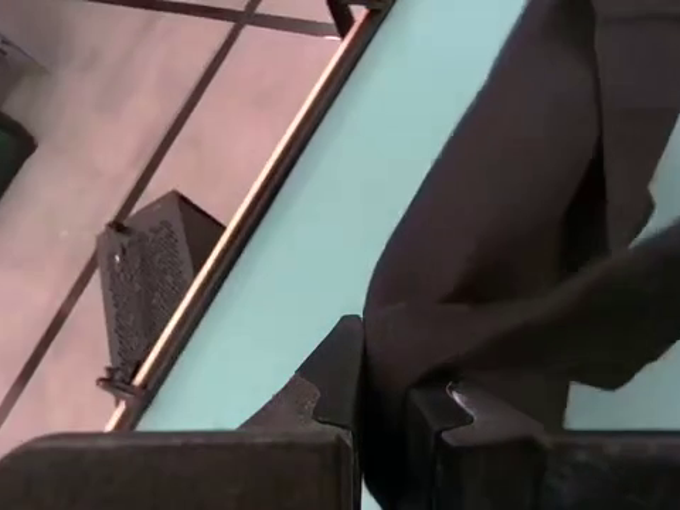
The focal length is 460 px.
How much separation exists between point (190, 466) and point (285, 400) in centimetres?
3.2

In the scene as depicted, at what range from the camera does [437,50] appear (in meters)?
0.572

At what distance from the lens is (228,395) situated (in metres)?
0.494

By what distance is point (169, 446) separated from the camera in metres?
0.035

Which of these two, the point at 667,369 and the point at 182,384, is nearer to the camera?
the point at 667,369

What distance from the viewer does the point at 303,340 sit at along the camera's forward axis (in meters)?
0.487

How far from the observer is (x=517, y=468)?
0.132 ft

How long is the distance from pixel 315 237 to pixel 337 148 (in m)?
0.122

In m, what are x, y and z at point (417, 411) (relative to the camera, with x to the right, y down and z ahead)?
(0.011, 0.023, 0.067)

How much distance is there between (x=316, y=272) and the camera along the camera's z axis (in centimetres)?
51.4

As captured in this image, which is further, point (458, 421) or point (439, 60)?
point (439, 60)

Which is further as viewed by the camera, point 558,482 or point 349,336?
point 349,336

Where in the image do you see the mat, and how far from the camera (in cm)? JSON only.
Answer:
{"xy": [332, 228], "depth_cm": 52.9}

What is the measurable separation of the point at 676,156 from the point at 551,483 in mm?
493

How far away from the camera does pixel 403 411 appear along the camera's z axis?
2.93 inches

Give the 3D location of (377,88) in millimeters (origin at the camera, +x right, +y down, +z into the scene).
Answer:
(47, -211, 584)

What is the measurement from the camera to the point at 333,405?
6.4cm

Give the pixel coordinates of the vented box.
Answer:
[149, 276]

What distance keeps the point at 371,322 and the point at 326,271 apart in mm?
409
